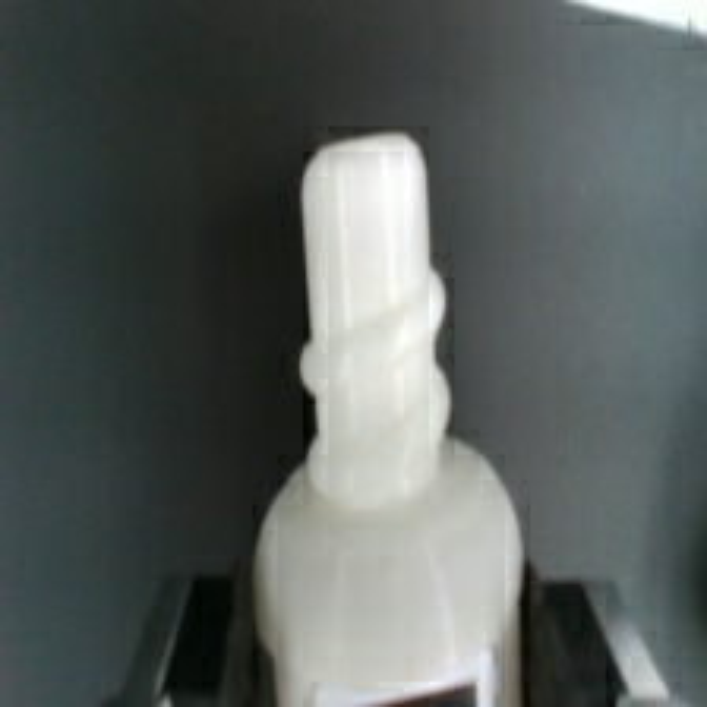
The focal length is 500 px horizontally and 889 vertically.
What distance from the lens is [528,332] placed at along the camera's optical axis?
0.115m

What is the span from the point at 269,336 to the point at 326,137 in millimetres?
27

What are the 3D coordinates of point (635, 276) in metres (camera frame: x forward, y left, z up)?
(0.118, -0.065, 0.009)

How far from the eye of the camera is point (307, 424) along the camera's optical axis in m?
0.114

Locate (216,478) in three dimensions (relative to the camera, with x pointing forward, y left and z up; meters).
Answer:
(0.113, 0.032, -0.017)

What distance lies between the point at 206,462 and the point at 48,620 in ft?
0.134

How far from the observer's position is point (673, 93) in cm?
11.2

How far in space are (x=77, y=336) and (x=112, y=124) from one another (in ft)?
0.085

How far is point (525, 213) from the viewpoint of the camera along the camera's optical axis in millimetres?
112

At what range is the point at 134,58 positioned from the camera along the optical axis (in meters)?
0.099

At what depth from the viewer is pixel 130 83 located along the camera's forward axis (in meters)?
0.100

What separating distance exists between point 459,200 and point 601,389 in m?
0.044

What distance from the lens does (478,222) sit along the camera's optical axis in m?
0.111

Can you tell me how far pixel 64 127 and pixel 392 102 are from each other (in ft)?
0.217

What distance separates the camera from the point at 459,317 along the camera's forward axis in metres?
0.114

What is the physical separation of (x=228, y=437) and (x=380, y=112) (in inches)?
2.06

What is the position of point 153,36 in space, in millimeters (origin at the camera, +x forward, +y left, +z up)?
(99, 41, 35)

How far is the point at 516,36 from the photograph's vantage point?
107 mm
